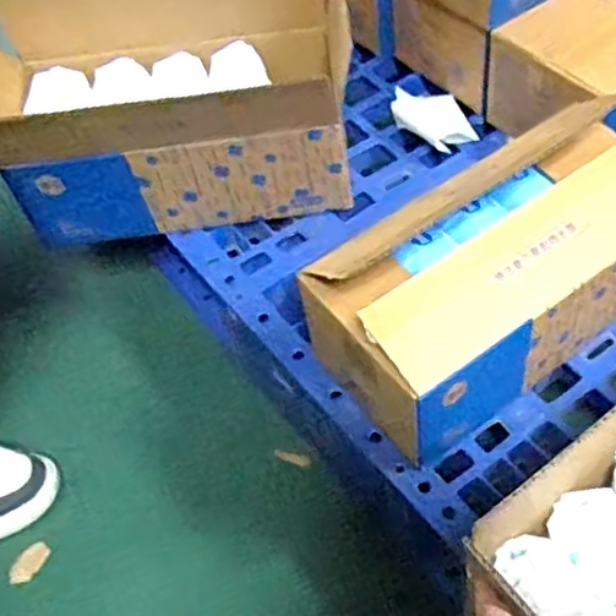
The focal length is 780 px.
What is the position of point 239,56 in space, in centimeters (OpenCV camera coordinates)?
(-7.0, -26.7, 88.6)

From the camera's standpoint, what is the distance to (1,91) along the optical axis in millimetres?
848

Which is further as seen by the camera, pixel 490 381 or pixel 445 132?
pixel 445 132

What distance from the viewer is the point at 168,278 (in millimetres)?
956

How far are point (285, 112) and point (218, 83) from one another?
14.8cm

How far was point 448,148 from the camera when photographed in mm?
889

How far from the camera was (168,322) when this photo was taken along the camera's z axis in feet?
3.12

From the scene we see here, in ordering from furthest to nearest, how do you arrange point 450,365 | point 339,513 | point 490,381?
1. point 339,513
2. point 490,381
3. point 450,365

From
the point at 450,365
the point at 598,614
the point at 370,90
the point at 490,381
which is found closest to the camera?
the point at 598,614

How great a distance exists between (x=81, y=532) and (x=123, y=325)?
239mm

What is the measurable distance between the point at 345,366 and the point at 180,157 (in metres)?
0.28

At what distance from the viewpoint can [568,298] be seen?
0.63 meters

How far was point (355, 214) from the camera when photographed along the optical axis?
2.837 feet

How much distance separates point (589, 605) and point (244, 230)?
1.807 feet

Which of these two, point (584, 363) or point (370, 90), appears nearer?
point (584, 363)

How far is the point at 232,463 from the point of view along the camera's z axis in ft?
2.87

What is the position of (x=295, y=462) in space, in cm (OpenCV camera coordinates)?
(-1.3, 16.8, 84.5)

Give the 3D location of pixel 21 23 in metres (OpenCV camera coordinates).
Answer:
(-0.286, -0.284, 0.867)

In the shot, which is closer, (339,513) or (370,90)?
(339,513)

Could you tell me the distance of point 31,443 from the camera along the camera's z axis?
2.891ft

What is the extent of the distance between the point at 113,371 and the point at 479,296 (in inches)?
19.15

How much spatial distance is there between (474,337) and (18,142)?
1.483 ft

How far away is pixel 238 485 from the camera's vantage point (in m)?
0.86
